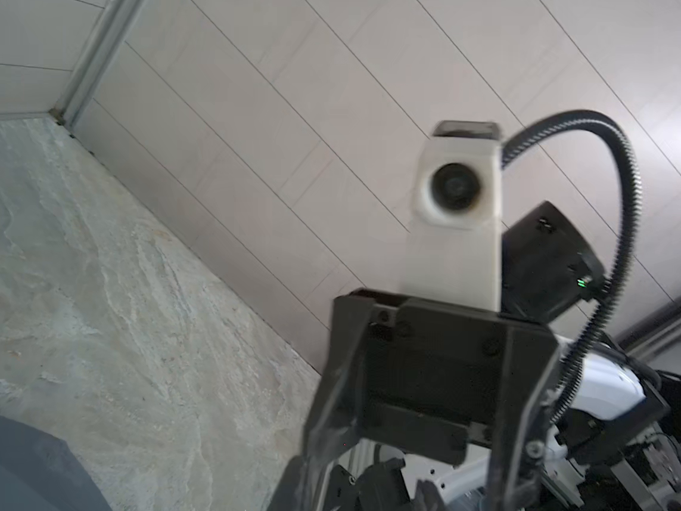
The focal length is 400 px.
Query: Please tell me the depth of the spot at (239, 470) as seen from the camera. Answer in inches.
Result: 21.1 in
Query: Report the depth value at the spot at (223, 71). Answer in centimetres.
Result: 70.5 cm
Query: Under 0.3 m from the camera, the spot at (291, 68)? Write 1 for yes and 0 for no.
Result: 0
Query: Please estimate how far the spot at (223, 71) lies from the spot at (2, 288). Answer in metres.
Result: 0.449 m
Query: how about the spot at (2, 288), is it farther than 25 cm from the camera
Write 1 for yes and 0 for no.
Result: 1
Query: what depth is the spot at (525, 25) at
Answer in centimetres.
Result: 61.0 cm
